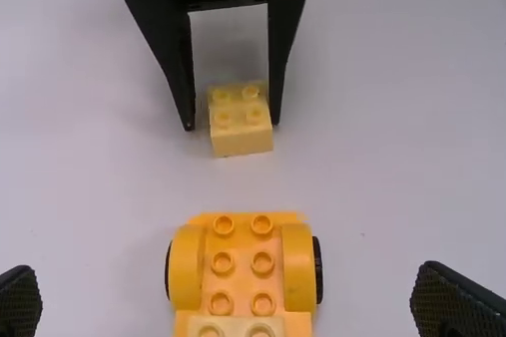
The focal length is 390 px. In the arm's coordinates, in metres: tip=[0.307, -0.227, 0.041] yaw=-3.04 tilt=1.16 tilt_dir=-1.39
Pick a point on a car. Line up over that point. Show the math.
Car: pixel (244, 282)
Spot straight below the gripper: (250, 329)
Error right in the image: about -0.004 m
Error up in the image: about 0.022 m
Image right, in the arm's axes = (cos(yaw), sin(yaw)) = (cos(-3.04), sin(-3.04)) = (-0.995, -0.101)
Image up, in the arm's axes = (-sin(yaw), cos(yaw)) = (0.101, -0.995)
Move = error right * image right + error up * image up = -0.004 * (-0.995, -0.101) + 0.022 * (0.101, -0.995) = (0.006, -0.021) m
Target = tip + move = (0.307, -0.227) + (0.006, -0.021) = (0.313, -0.248) m
Distance to move = sqrt(0.006^2 + (-0.021)^2) = 0.022 m
Already lined up (within 0.02 m)? 0.022 >= 0.02, so no
